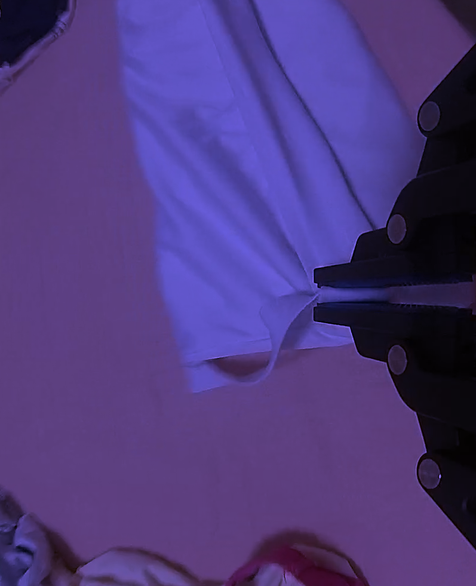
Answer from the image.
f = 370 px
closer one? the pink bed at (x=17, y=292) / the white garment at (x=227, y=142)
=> white garment
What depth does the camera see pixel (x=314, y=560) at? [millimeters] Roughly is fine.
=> 155
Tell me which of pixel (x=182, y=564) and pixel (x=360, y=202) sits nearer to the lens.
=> pixel (x=360, y=202)
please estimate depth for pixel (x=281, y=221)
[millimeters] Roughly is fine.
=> 168
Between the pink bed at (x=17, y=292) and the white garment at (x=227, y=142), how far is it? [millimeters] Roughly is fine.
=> 258
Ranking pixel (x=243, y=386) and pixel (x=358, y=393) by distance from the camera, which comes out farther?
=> pixel (x=243, y=386)
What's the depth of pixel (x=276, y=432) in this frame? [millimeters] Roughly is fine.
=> 183
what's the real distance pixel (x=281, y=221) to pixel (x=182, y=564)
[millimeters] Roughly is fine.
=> 235
